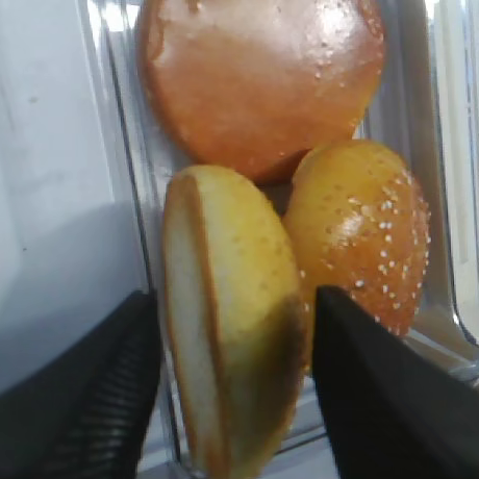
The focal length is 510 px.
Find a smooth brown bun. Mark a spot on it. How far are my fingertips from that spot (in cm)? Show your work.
Where the fingertips would meet: pixel (236, 343), depth ≈ 12.1 cm
Smooth brown bun: pixel (255, 82), depth ≈ 18.0 cm
Forward = object depth − fingertip depth = 18.0 − 12.1 = 5.9 cm
Right of the fingertips ≈ 0.7 cm
Down from the fingertips ≈ -7.8 cm
Total distance = √(forward² + right² + down²) = √(5.9² + 0.7² + (-7.8)²) = 9.8 cm
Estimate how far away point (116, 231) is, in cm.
19.2
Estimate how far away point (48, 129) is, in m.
0.180
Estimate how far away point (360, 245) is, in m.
0.153
